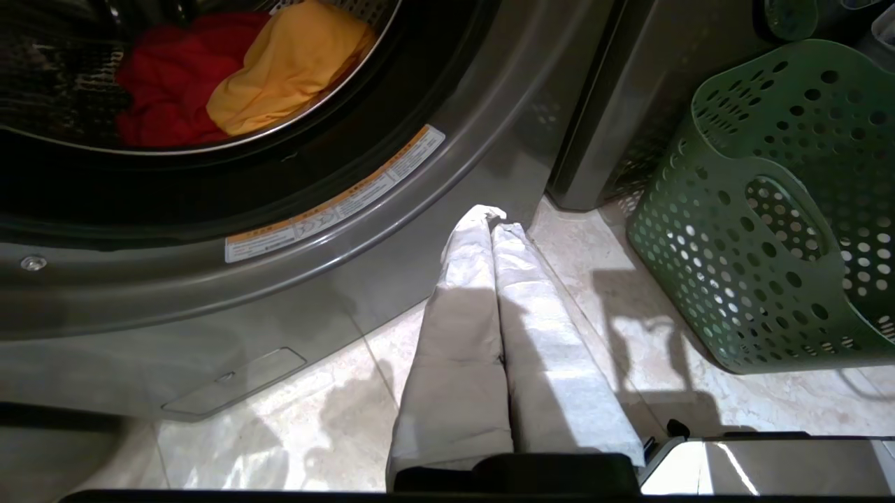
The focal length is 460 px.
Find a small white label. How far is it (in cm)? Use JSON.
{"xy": [247, 245], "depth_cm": 41.9}
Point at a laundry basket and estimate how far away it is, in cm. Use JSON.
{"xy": [759, 229], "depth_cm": 50.9}
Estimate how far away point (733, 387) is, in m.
0.708
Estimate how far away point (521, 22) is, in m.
0.393
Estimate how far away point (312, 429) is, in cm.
66.9
